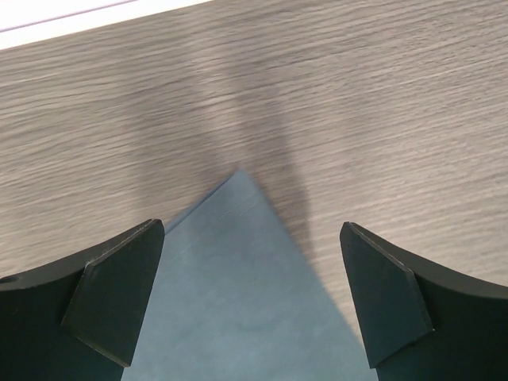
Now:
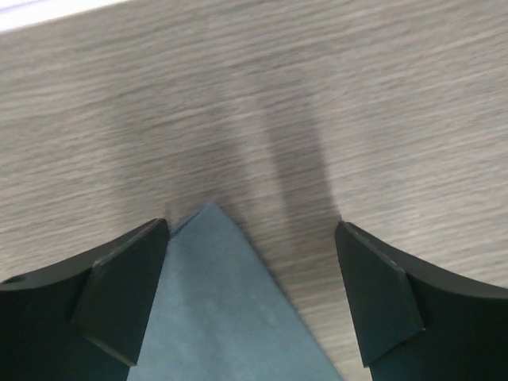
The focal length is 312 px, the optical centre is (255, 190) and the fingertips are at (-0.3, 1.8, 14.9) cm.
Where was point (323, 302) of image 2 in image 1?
[327, 253]
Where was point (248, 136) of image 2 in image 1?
[269, 117]
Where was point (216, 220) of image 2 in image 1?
[242, 186]
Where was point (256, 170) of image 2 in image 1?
[275, 145]
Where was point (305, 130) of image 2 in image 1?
[313, 114]
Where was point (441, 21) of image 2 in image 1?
[419, 29]
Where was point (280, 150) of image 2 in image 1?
[294, 129]
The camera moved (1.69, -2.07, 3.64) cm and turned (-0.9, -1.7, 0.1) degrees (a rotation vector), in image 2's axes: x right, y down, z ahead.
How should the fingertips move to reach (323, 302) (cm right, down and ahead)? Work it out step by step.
In image 1: (327, 253)
Lens distortion: small
With the camera's turn undone = (327, 253) rotated by (0.9, 1.7, -0.1) degrees = (337, 248)
Parallax in y = 248 − 302 = -54 px
Pixels from centre = 248 − 190 = 58 px
Depth = (focal length × move down − pixels from centre × move ahead) / parallax = (312 × (-2.07) − 58 × 3.64) / (-54) = (-645.84 − 211.12) / (-54) = -856.96 / (-54) = 15.9 cm
Right of the camera = (x − centre x) × depth / focal length = (323 − 255) × 15.9 / 312 = 3.5 cm
Down from the camera = (y − centre y) × depth / focal length = (302 − 190) × 15.9 / 312 = 5.7 cm
From the fingertips = (right, down, depth) − fingertips = (3.5, 5.7, 15.9) − (-0.3, 1.8, 14.9) = (3.8, 3.9, 1.0) cm
Is that point where the fingertips would close? no
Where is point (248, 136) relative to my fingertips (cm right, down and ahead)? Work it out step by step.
In image 1: (269, 117)
Lens distortion: small
With the camera's turn undone = (269, 117) rotated by (0.9, 1.7, -0.1) degrees = (278, 112)
Parallax in x = 278 − 248 = 30 px
Pixels from centre = 278 − 255 = 23 px
Depth = (focal length × move right − pixels from centre × move ahead) / parallax = (312 × 1.69 − 23 × 3.64) / 30 = (527.28 − 83.72) / 30 = 443.56 / 30 = 14.8 cm
Right of the camera = (x − centre x) × depth / focal length = (248 − 255) × 14.8 / 312 = -0.3 cm
Down from the camera = (y − centre y) × depth / focal length = (136 − 190) × 14.8 / 312 = -2.6 cm
From the fingertips = (right, down, depth) − fingertips = (-0.3, -2.6, 14.8) − (-0.3, 1.8, 14.9) = (0.0, -4.4, -0.1) cm
Is that point where the fingertips would close? no
